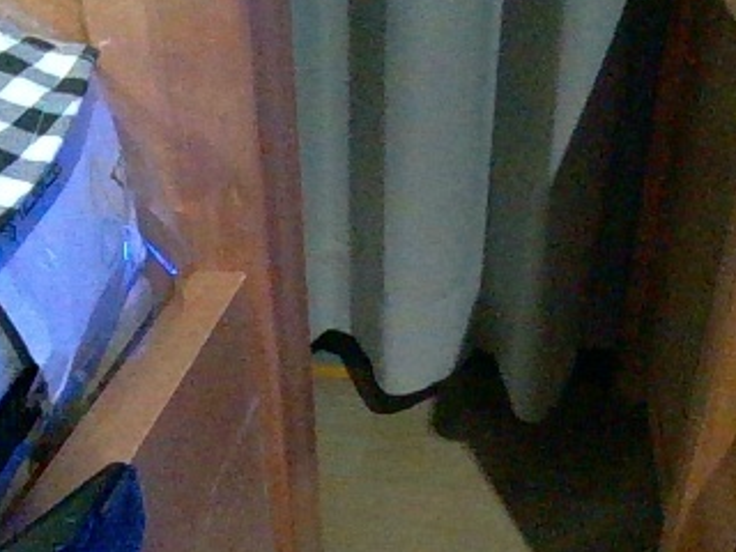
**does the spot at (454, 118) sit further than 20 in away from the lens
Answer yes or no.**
Yes

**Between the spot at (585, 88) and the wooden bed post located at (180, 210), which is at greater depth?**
spot at (585, 88)

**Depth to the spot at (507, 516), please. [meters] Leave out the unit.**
0.786

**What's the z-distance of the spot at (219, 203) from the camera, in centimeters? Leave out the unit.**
35.7

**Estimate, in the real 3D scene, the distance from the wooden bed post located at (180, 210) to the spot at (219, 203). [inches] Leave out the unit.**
0.6

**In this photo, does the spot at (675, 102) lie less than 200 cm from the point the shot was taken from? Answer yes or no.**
Yes

